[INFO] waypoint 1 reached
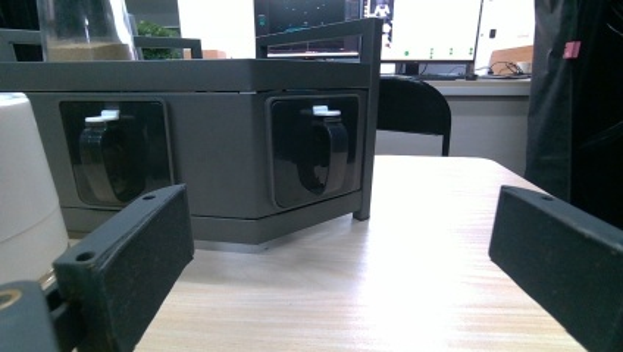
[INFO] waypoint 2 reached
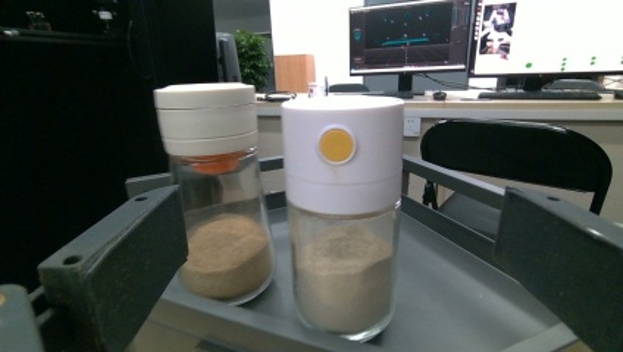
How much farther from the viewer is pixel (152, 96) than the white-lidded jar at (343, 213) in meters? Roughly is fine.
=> Pixel (152, 96) is 1.31 metres farther back.
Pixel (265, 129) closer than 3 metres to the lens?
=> yep
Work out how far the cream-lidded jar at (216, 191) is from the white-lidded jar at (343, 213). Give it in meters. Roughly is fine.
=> They're about 0.09 metres apart.
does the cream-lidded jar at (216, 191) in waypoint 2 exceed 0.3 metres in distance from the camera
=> nope
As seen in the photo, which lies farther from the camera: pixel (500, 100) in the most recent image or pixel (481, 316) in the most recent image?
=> Pixel (500, 100) in the most recent image is further.
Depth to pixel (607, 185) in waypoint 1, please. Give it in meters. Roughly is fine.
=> About 1.12 metres from the camera.
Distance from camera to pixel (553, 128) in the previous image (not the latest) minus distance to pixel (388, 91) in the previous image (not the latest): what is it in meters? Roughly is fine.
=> It's 0.19 metres farther away.
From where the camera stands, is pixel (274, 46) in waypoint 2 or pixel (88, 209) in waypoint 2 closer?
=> Looks like pixel (88, 209) in waypoint 2.
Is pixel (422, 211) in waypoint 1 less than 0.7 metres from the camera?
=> yep
